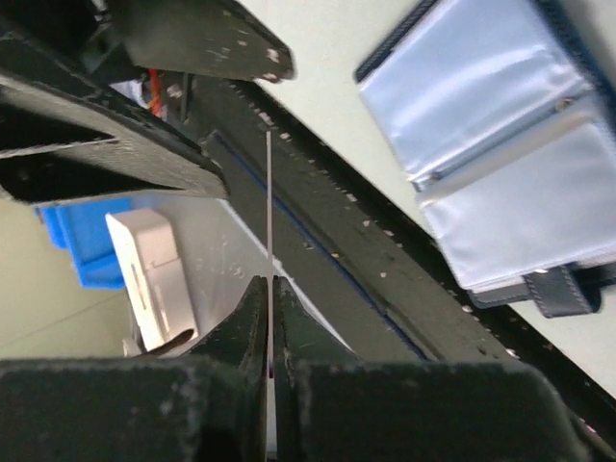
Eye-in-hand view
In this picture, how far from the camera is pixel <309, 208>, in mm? It's about 332mm away.
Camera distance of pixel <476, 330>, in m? I'd estimate 0.257m.
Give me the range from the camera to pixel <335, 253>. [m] Close to 0.327m.
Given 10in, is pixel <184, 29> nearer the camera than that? yes
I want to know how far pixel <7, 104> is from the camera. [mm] 116mm from the camera.
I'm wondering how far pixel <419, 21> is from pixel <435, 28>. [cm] Straight line: 1.2cm.
